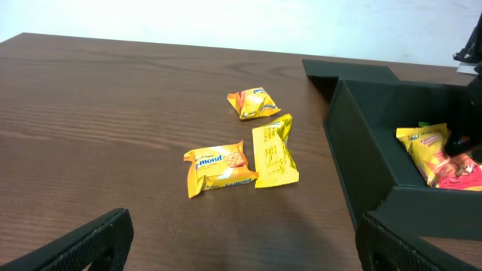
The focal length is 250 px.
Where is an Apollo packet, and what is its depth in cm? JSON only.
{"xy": [218, 169], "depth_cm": 27.4}
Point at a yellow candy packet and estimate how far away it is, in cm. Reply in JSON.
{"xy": [276, 170], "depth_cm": 27.9}
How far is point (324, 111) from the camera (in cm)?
41.6
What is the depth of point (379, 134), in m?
0.37
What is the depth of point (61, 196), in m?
0.27
